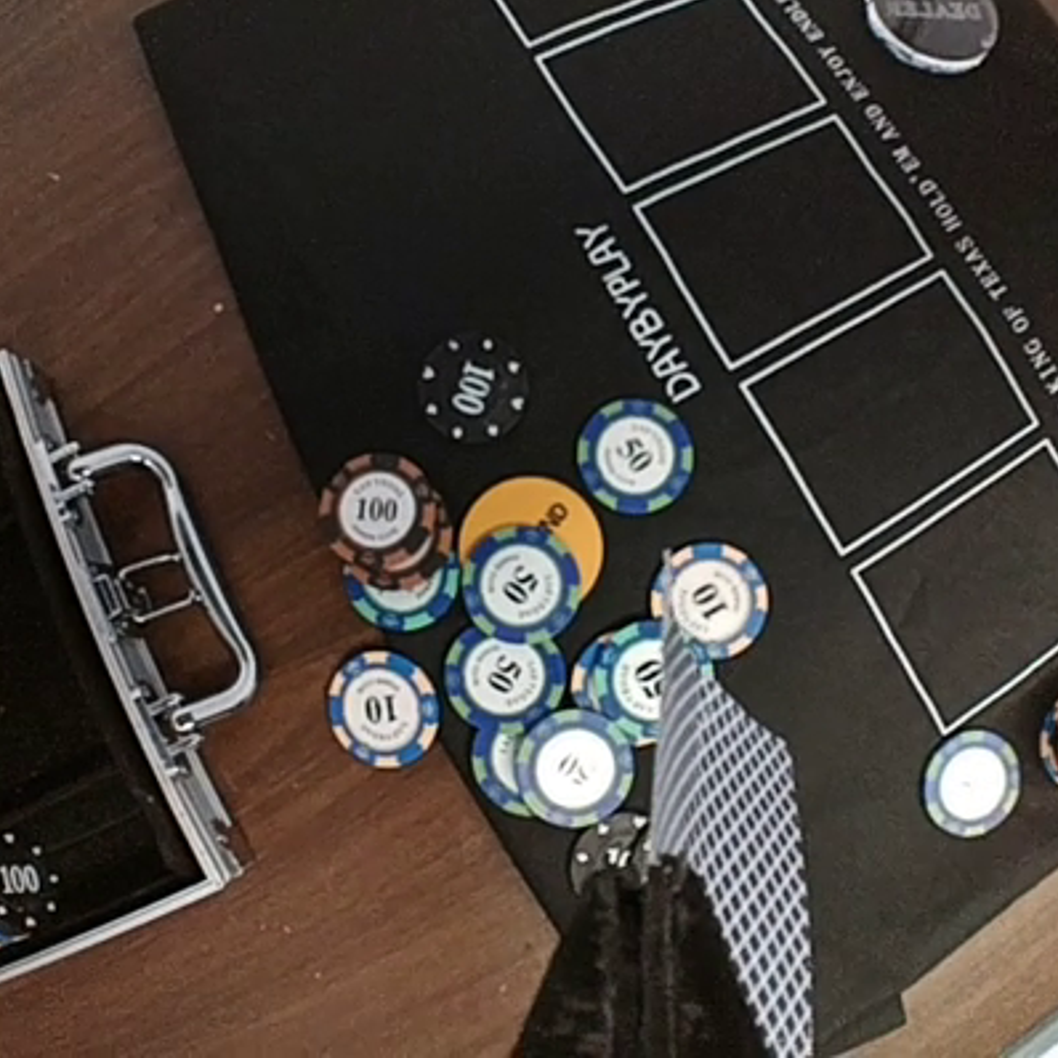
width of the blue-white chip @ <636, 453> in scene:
4 centimetres
